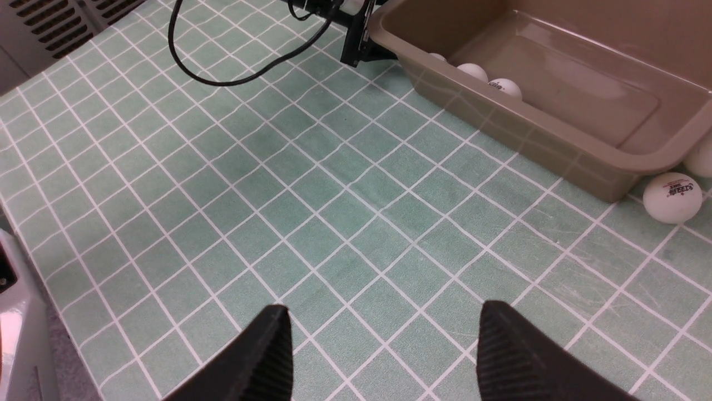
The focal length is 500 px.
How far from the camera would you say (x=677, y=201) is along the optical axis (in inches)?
15.06

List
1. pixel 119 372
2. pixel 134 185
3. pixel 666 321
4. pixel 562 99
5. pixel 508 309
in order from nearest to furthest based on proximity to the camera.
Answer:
pixel 508 309
pixel 666 321
pixel 119 372
pixel 562 99
pixel 134 185

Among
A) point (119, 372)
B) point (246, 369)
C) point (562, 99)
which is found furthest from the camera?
point (562, 99)

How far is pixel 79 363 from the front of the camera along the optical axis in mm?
449

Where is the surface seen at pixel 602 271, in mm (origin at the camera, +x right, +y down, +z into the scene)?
(184, 48, 396)

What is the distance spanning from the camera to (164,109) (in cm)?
62.1

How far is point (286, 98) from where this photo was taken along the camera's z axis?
0.592 metres

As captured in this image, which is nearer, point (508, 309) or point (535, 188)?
point (508, 309)

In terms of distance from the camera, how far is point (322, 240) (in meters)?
0.466

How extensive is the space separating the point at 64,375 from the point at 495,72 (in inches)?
21.07

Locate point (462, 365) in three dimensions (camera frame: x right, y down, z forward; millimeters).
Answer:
(71, 115, 376)

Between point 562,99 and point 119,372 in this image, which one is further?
point 562,99

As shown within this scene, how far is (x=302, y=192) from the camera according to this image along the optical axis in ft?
1.655

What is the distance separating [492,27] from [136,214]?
44.7 cm

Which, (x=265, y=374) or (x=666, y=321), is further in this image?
(x=666, y=321)

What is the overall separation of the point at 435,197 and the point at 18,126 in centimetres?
55.8

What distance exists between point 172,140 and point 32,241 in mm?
179

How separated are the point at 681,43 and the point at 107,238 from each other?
59.0cm

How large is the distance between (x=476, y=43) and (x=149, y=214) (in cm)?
40.6

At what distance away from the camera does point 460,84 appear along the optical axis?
41.9cm

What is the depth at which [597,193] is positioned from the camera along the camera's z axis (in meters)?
0.425

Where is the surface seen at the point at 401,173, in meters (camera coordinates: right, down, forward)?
(0.034, -0.035, 0.493)

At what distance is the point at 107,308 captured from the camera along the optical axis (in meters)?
0.468
